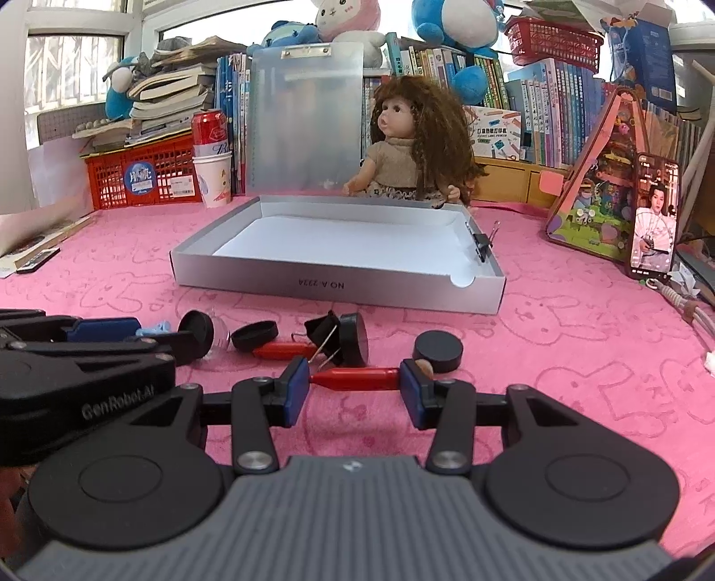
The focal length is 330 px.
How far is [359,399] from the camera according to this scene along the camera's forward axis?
0.618 feet

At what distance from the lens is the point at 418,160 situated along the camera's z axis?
484mm

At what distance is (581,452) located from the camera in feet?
0.165

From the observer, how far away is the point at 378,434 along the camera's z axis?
0.541 ft

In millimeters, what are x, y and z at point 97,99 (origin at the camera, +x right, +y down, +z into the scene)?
(-678, -492, 577)

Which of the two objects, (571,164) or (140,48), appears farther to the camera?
(140,48)

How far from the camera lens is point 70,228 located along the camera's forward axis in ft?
1.574

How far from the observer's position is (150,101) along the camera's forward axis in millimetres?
534

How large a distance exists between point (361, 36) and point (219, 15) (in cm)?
46.8

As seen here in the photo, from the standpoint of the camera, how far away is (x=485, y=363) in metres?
0.213

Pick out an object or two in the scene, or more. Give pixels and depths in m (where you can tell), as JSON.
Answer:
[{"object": "black binder clip", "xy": [338, 340], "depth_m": 0.203}, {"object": "small nut", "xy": [423, 365]}, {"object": "black lid", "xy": [199, 335]}, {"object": "red crayon-like stick", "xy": [355, 378], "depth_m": 0.147}]

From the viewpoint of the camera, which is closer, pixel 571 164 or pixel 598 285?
pixel 598 285

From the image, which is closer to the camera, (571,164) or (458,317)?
(458,317)

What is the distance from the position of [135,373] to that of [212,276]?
21.0 cm

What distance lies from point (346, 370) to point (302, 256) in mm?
229

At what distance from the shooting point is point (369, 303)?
27.4cm

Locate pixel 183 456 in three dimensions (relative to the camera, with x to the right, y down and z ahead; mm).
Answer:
(-33, 33, 53)

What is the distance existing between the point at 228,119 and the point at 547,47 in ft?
2.200
